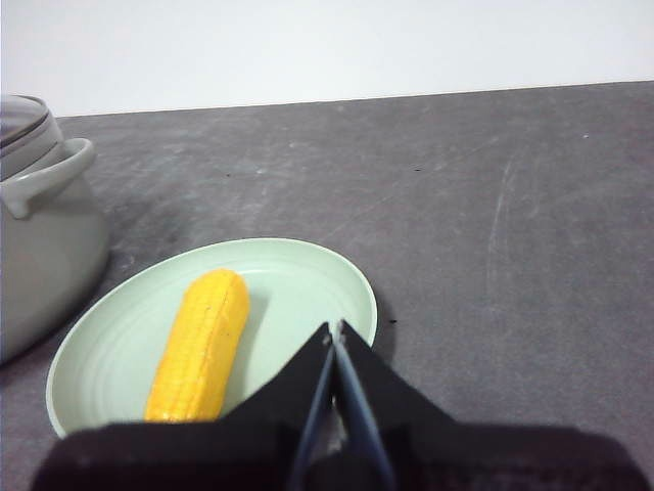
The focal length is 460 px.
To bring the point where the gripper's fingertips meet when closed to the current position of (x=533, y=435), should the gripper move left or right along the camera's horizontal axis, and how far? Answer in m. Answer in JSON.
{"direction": "right", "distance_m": 0.024}

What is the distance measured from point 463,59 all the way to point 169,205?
1.607 ft

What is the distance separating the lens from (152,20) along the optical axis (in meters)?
0.769

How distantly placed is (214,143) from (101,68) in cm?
34.4

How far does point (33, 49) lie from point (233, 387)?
0.866 meters

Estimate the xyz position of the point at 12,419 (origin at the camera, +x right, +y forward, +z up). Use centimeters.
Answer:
(-19.6, 28.0, -10.7)

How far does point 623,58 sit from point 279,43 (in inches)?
20.25

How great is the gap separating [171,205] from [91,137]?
0.352 m

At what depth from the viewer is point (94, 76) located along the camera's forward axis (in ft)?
2.768

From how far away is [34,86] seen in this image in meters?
0.880

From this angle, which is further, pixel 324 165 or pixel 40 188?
pixel 324 165

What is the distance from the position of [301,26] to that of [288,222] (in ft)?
1.405

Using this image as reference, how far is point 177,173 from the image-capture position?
584 millimetres

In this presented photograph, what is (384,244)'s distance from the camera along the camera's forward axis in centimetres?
39.2

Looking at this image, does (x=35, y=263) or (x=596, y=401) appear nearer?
(x=596, y=401)

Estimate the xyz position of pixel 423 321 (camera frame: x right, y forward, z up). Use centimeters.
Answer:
(5.9, 30.8, -5.2)

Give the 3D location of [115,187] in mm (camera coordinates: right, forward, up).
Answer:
(-269, 567, 69)

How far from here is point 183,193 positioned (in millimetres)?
530

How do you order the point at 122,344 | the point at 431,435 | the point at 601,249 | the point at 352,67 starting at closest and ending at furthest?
1. the point at 431,435
2. the point at 122,344
3. the point at 601,249
4. the point at 352,67

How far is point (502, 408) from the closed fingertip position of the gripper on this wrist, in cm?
15.6

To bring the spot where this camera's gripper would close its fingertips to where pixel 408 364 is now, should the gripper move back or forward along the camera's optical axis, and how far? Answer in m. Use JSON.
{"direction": "forward", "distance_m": 0.145}

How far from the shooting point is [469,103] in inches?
26.67

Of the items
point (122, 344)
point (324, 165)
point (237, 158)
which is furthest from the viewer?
point (237, 158)

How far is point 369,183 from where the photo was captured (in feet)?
1.619

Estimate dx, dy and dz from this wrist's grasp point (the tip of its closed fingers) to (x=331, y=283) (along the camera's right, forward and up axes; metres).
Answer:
(-0.003, 0.200, -0.003)

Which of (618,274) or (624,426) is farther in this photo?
(618,274)

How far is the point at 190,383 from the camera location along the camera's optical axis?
238mm
